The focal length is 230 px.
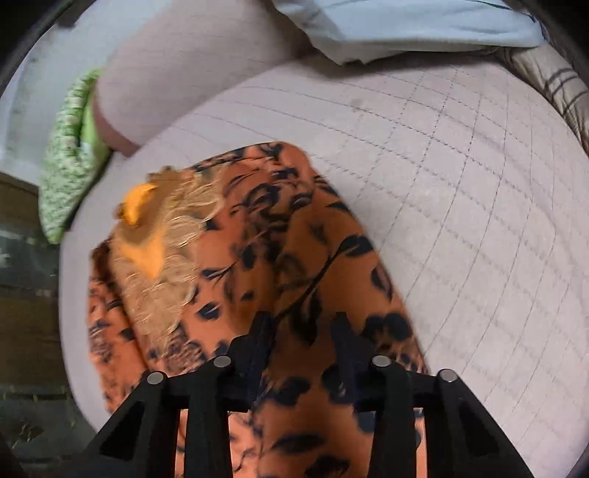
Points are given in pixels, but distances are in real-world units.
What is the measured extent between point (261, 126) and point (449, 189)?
20.9 cm

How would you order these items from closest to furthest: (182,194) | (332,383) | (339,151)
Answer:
(332,383) < (339,151) < (182,194)

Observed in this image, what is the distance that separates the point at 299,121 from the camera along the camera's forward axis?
8.21 inches

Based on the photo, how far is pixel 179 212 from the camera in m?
0.213

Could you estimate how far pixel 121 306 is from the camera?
24.2 cm

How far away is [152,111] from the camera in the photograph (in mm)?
305

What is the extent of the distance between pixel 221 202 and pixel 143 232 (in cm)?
13.1

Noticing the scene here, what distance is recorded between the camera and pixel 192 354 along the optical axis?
200mm

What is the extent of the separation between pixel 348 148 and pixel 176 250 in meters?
0.196

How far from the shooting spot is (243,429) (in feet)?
0.533

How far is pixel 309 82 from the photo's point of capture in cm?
21.7

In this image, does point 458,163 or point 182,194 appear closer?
point 458,163

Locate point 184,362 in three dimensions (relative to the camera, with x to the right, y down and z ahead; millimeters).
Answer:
(-116, 108, 202)

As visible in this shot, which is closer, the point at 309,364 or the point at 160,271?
the point at 309,364

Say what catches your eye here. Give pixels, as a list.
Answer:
- green patterned cushion (70, 146)
- garment (294, 276)
- pale blue pillow (405, 26)

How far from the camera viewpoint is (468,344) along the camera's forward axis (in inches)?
4.70

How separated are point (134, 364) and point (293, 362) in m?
0.226

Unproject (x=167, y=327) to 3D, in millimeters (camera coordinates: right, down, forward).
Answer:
(-143, 75, 218)
